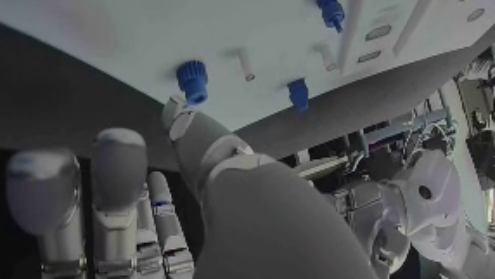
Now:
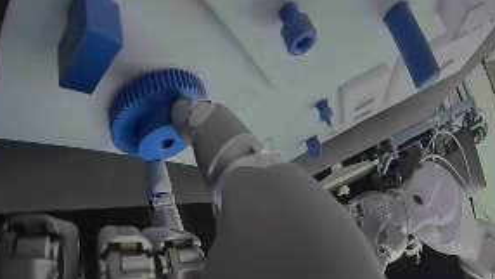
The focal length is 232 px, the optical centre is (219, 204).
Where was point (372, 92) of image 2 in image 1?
[396, 10]
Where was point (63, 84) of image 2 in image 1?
moved
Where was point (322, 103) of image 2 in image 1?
out of view
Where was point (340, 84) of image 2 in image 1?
out of view
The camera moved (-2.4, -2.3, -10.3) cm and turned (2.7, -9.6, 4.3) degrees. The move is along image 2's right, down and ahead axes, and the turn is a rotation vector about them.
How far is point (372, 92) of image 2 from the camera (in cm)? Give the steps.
Same point in image 1: (396, 10)
Lens distortion: too large to triangulate
Depth ≈ 20.1 cm
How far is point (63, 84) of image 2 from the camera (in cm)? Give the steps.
Same point in image 1: it moved, so can't triangulate
Depth ≈ 5.7 cm
